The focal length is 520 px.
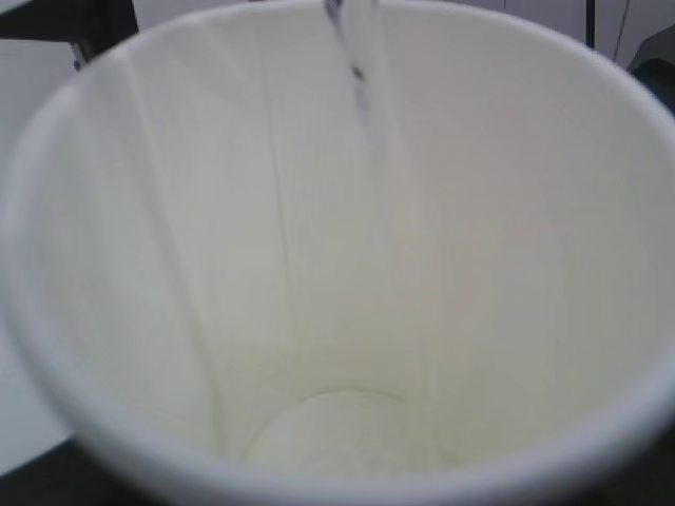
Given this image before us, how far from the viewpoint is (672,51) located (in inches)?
13.60
